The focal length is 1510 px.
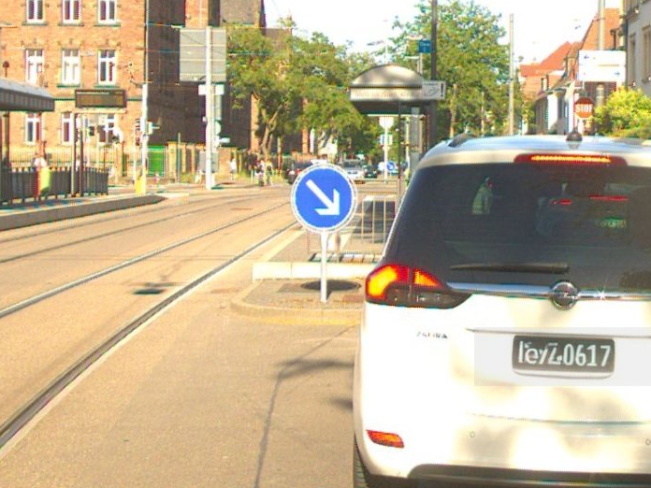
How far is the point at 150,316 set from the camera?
1580 centimetres

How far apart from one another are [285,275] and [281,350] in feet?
18.0

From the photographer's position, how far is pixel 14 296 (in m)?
17.5

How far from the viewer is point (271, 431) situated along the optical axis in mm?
8849

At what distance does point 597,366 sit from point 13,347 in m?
8.02

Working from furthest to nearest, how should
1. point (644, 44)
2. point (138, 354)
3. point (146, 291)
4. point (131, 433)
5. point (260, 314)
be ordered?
1. point (644, 44)
2. point (146, 291)
3. point (260, 314)
4. point (138, 354)
5. point (131, 433)

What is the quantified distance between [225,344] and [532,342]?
7.15 meters

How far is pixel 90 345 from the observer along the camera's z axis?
510 inches

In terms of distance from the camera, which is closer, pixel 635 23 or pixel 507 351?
pixel 507 351

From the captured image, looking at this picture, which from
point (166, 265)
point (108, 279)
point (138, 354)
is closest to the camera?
point (138, 354)

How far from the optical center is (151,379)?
429 inches

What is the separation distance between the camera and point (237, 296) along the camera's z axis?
1698 centimetres

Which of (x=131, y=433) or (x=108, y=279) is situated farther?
(x=108, y=279)

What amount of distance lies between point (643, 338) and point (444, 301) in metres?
0.79

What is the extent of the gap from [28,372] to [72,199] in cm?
3533

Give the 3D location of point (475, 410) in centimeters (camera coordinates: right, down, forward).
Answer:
(58, 62, 588)

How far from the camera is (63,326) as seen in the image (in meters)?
14.5

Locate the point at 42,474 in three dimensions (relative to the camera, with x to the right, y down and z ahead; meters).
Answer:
(-1.39, 1.08, 7.80)

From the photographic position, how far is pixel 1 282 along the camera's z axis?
19656 millimetres

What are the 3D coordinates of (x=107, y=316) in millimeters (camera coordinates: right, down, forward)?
(-2154, 677, 15484)

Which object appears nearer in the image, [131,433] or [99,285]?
[131,433]

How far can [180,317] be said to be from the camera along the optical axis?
15051 mm

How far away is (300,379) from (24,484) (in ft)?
11.8
